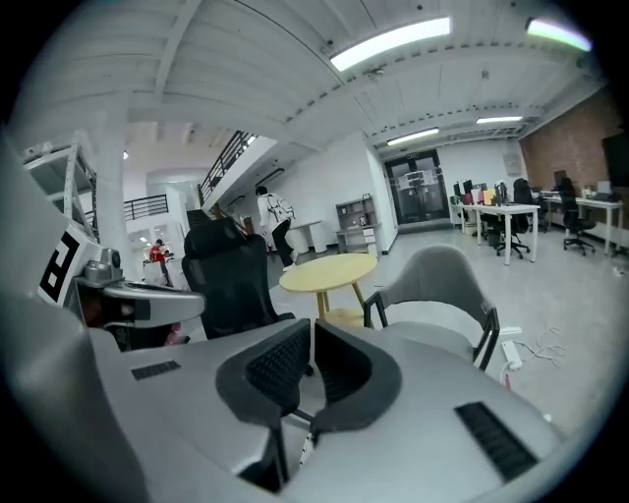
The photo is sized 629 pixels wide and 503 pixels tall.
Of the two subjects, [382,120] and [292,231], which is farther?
[292,231]

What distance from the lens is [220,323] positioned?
69.4 cm

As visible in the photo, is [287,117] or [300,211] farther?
[300,211]

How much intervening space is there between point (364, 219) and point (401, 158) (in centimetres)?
295.8

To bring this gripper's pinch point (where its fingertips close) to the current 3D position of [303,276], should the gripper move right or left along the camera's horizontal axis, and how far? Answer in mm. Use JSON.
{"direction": "left", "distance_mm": 68}

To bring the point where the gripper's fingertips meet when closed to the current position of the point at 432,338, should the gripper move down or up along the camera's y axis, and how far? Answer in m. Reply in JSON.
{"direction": "down", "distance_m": 0.328}

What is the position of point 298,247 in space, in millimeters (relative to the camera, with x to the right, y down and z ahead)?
(-465, -43, 3863)

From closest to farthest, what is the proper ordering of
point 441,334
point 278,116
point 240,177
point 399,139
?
point 441,334 → point 278,116 → point 399,139 → point 240,177

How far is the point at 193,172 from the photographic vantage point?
4240 millimetres

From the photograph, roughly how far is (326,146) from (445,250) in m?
3.50

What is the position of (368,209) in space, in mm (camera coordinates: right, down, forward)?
(1092, -818, 2956)

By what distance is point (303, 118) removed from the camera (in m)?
1.95

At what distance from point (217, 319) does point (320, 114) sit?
287.2 cm

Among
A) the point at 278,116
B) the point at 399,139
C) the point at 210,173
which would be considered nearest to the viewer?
the point at 278,116

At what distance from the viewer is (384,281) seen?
6.423 ft

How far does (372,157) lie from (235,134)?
3.58 meters

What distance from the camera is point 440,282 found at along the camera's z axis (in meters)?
0.55

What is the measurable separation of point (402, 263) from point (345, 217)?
1.60 metres

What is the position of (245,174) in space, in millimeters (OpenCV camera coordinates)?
(-1756, -1849, 3251)

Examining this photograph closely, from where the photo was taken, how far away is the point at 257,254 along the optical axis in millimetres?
756

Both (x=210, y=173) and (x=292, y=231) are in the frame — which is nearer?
(x=292, y=231)

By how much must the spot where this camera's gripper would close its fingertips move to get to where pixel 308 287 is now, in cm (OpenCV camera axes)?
(-3.0, 12.7, 56.9)

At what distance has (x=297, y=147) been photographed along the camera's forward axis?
3023 millimetres

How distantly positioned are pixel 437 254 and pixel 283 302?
6.549 feet

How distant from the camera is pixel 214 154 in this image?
433.2cm

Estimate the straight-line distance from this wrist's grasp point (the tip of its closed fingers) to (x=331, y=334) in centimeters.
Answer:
2.9

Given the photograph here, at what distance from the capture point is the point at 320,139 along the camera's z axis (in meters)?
2.84
